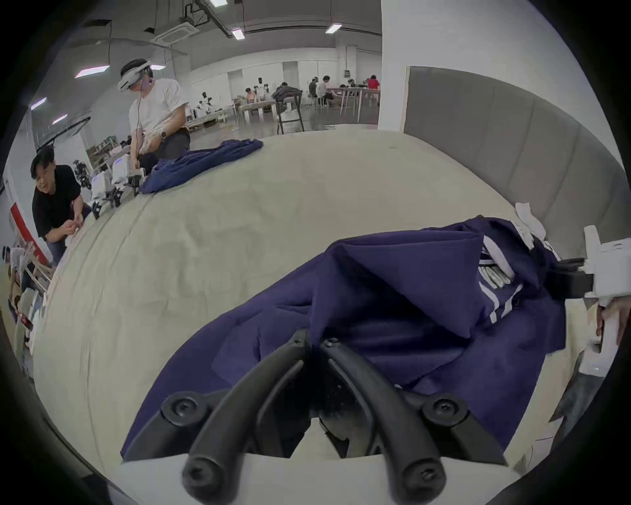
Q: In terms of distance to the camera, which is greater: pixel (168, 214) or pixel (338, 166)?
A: pixel (338, 166)
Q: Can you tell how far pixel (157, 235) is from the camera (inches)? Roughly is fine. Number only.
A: 12
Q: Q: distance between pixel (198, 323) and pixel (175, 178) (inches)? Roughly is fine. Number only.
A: 20
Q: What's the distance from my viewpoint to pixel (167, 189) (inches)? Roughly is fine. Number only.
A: 18
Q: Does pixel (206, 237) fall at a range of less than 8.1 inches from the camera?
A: no
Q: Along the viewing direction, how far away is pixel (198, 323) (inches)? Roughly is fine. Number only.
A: 8
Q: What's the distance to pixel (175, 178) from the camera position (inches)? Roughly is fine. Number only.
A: 18
